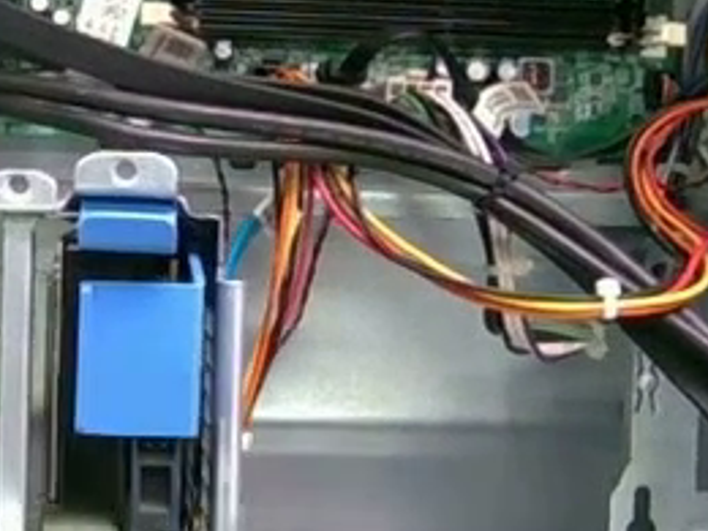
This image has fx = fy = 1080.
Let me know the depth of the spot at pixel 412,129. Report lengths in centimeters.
About 27.5 cm.

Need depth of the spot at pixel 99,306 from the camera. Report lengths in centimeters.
About 17.8 cm.

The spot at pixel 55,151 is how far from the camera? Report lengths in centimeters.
About 31.4 cm.

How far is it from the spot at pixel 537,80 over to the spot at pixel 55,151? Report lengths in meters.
About 0.146 m.

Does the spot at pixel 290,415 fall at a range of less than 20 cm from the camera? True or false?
False.

